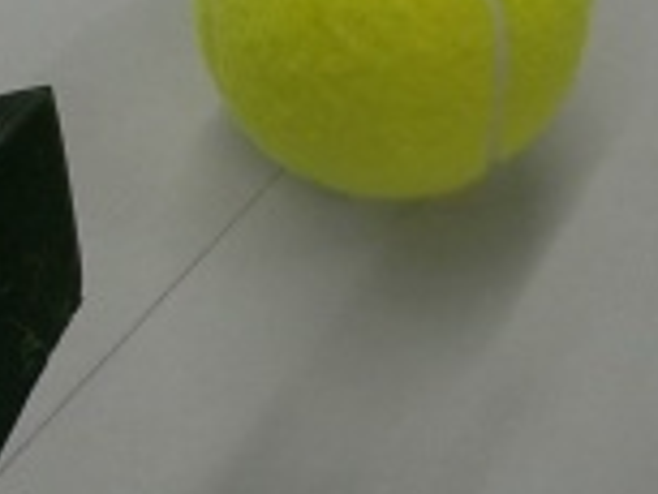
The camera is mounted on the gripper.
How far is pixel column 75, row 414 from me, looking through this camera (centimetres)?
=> 15.7 centimeters
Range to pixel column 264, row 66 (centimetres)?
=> 13.8 centimeters
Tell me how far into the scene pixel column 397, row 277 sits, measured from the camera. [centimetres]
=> 17.1 centimeters
